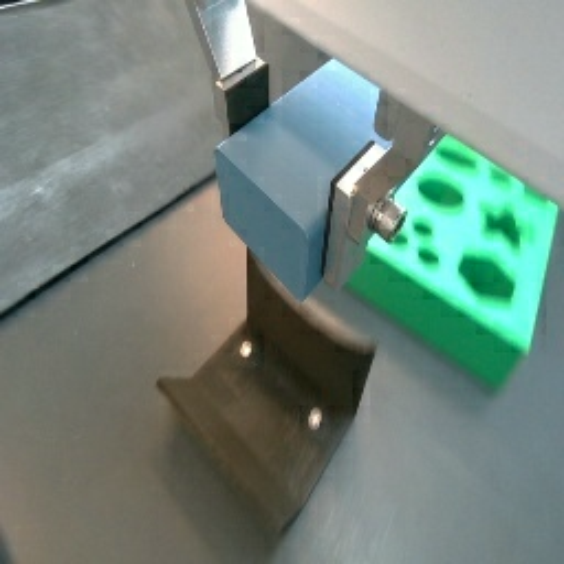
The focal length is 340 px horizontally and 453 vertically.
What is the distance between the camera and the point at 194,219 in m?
0.417

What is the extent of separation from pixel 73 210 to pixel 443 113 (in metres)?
0.384

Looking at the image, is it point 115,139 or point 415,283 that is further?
point 115,139

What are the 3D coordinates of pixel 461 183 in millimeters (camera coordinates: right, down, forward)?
(216, -85, 396)

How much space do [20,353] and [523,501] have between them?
1.389 feet

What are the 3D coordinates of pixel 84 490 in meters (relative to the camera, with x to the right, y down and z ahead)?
(-0.138, 0.113, 0.246)

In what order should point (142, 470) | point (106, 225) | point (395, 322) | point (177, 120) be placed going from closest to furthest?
point (142, 470), point (395, 322), point (106, 225), point (177, 120)

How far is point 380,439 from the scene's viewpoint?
27.8 centimetres

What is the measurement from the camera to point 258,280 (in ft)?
0.958

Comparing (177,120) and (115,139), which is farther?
(177,120)

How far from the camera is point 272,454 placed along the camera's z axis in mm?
260

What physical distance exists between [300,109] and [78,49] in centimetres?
36.8

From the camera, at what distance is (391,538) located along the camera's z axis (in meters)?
0.239

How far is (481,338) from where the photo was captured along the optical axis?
29.2cm

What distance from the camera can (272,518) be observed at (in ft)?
0.683

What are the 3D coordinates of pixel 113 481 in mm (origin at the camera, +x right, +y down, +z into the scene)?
(-119, 110, 250)

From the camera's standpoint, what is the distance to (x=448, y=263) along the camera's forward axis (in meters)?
0.321

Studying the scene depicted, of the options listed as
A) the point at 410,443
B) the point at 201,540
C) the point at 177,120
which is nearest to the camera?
the point at 201,540

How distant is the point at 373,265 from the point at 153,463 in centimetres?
23.2

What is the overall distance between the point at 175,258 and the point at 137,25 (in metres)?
0.237

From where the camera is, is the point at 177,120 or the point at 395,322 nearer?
the point at 395,322

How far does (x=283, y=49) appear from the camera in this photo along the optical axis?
564 millimetres

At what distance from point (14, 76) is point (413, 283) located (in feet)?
1.390
